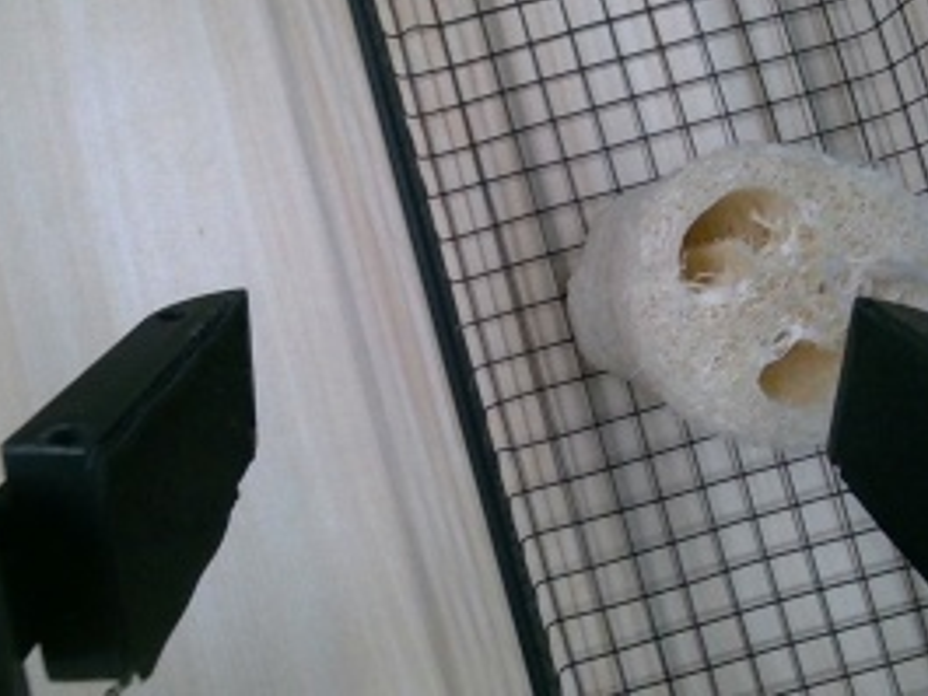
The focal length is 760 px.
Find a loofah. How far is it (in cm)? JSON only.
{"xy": [733, 253], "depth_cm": 15.5}
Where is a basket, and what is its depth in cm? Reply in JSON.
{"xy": [632, 12], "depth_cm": 23.7}
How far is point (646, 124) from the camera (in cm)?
23.4
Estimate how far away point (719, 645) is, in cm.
22.5
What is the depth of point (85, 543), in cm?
6.3
